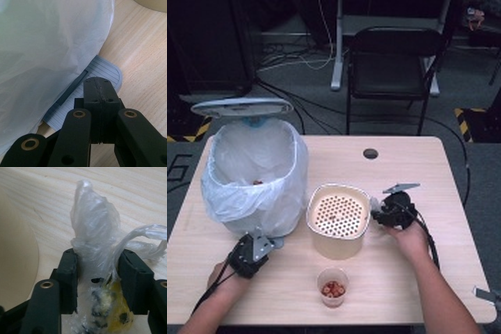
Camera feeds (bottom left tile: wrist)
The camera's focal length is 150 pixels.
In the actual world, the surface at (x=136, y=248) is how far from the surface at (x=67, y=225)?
about 7.2 centimetres
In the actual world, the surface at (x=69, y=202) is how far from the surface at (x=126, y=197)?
about 6.0 centimetres
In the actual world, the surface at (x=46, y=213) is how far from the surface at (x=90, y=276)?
about 9.6 centimetres
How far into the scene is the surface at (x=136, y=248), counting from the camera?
about 10.9 centimetres
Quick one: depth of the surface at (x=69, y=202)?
about 16.2 centimetres
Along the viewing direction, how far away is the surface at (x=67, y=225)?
about 15.0 centimetres
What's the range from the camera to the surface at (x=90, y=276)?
about 9.4 centimetres
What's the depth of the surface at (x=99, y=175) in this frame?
about 17.4 centimetres
